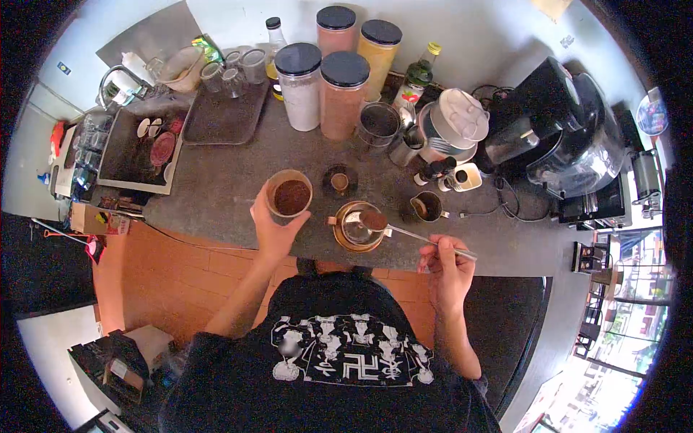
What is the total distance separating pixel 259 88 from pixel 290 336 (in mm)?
641

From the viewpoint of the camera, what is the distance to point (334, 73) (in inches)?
13.28

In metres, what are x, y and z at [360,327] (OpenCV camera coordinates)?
(0.029, 0.157, 0.298)

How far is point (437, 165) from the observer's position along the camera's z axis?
19.43 inches

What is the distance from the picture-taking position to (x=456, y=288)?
0.282 m

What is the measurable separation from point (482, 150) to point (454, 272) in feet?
1.685

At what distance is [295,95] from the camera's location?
15.64 inches

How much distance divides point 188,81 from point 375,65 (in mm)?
623

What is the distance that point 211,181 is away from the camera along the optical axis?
53.9cm

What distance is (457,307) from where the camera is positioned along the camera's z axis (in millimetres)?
293

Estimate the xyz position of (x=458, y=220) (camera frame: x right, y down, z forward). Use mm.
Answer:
(331, 2, 567)

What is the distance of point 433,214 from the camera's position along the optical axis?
53.9cm

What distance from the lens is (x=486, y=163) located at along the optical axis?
1.929 ft

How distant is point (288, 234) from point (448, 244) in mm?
292

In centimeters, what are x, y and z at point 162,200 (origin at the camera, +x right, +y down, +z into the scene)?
(-56.0, -6.0, 52.5)

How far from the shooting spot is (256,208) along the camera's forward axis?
0.416 metres
